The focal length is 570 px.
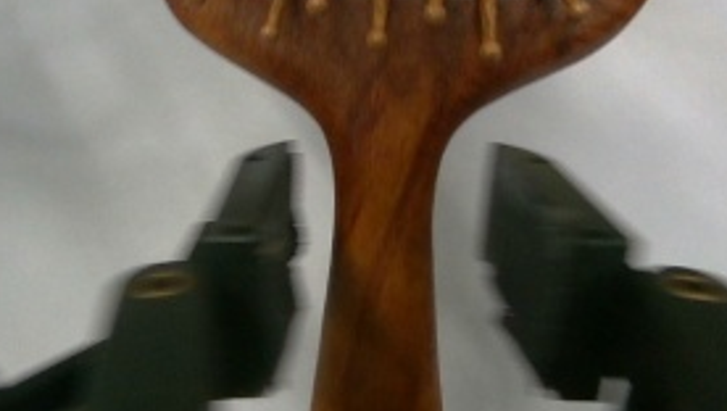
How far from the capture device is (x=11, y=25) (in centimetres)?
24.5

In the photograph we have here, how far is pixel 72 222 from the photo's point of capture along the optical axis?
0.21m

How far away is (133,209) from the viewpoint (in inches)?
8.40

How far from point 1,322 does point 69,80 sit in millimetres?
103

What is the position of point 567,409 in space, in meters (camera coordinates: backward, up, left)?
(-0.198, -0.067, -0.067)

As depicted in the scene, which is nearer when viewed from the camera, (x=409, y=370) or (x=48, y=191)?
(x=409, y=370)

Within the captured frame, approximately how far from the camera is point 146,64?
0.24 metres

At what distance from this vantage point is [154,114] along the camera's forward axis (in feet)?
0.76

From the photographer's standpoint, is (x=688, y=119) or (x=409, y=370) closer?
(x=409, y=370)

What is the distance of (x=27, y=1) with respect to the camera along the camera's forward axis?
251 millimetres

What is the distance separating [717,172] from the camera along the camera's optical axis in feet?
0.80

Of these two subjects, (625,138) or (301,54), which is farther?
(625,138)

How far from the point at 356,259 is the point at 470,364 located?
131 mm

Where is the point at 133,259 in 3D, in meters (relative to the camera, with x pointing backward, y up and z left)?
(-0.205, -0.020, 0.084)

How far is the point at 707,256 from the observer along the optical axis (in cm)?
22.7

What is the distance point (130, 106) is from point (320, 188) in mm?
88

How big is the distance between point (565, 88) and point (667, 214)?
0.221ft

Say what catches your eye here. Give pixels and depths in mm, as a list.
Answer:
- handle (383, 241): 84 mm
